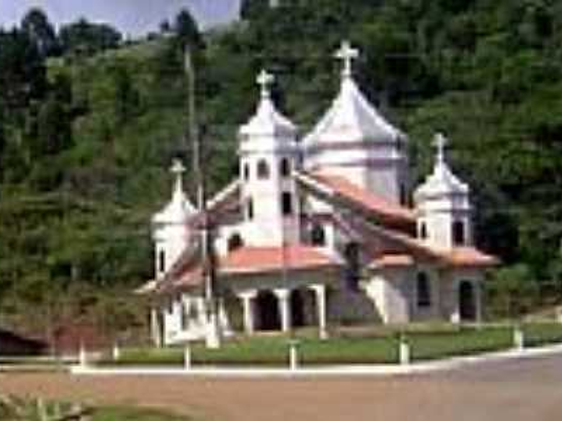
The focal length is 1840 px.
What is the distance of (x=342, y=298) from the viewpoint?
75.8 m

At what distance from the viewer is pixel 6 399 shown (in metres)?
41.4

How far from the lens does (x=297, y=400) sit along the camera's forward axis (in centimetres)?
3572

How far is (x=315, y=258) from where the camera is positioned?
7426 centimetres

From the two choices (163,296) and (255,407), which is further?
(163,296)

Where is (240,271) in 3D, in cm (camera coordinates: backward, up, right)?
(-7380, -245, -161)

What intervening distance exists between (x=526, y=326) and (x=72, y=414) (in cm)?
2950

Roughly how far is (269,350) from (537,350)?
887 centimetres

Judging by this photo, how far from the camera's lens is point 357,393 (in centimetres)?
3661

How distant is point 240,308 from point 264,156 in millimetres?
6698

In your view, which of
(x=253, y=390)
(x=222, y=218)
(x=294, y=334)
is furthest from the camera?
(x=222, y=218)

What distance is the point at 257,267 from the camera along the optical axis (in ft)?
243

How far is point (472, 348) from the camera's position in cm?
4860

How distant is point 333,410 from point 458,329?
30662mm

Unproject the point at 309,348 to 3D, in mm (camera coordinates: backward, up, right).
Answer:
(-53758, -4040, 841)

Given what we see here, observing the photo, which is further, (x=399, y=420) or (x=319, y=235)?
(x=319, y=235)

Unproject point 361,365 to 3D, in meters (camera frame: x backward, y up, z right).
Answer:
(-45.83, -3.86, 2.01)

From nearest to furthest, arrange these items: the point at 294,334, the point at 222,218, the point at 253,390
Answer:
the point at 253,390
the point at 294,334
the point at 222,218

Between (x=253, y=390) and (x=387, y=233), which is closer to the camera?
(x=253, y=390)

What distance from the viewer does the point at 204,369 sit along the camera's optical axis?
50.5 meters

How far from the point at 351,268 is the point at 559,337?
81.0 feet

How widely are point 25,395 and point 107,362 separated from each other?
43.1ft

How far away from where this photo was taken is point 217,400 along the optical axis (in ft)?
123
